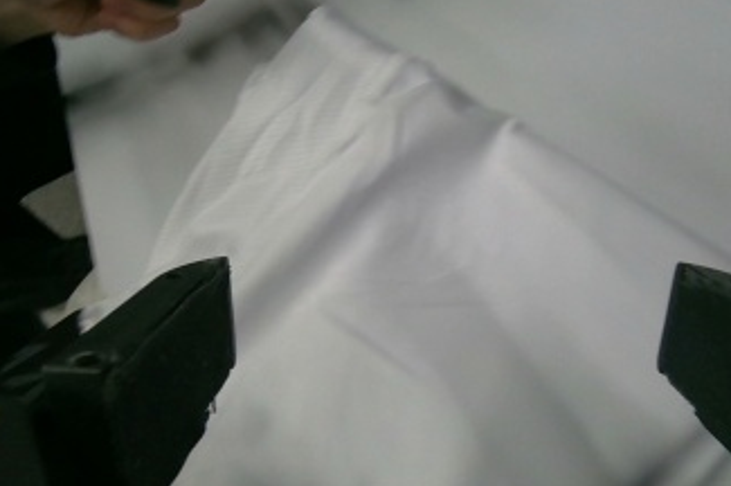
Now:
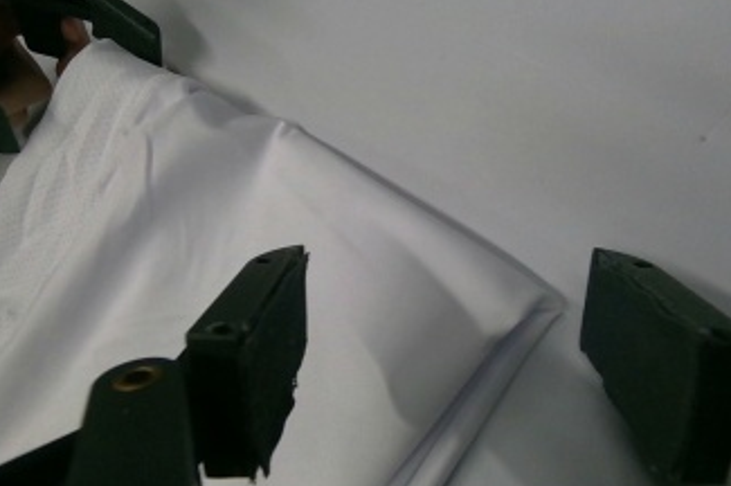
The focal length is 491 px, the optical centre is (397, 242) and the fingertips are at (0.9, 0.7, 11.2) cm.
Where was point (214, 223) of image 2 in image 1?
[443, 199]
